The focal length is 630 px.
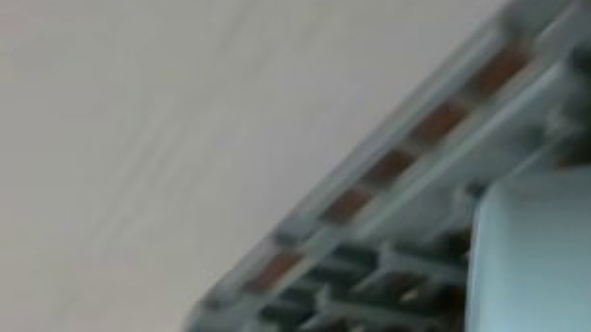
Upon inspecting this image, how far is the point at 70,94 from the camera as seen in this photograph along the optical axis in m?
0.410

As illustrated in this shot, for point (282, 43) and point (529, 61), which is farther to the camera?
point (282, 43)

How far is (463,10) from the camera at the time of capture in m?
0.402

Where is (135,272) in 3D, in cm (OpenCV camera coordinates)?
(-14.4, 9.6, 57.1)

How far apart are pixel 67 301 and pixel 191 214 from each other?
0.168 m

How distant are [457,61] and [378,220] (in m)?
0.122

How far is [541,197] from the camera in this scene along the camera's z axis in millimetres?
226

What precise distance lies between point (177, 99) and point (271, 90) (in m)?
0.063

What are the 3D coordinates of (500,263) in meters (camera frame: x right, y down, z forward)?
(0.073, 0.035, 0.221)

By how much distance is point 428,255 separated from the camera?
1.287 ft

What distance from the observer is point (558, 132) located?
326 mm

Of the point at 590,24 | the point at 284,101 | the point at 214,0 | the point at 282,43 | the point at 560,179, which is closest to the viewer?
the point at 560,179

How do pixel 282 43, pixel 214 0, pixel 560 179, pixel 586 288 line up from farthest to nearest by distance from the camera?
pixel 282 43 → pixel 214 0 → pixel 560 179 → pixel 586 288

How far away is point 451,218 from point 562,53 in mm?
129

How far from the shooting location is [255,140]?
46.6cm

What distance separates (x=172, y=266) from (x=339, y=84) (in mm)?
245

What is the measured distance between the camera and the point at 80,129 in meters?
0.433

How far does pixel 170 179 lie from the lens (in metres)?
0.485

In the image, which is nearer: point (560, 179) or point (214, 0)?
point (560, 179)

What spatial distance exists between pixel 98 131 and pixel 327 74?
161 millimetres

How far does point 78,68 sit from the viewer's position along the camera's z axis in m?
0.395

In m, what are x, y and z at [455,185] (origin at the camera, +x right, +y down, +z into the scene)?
(0.091, 0.011, 0.356)
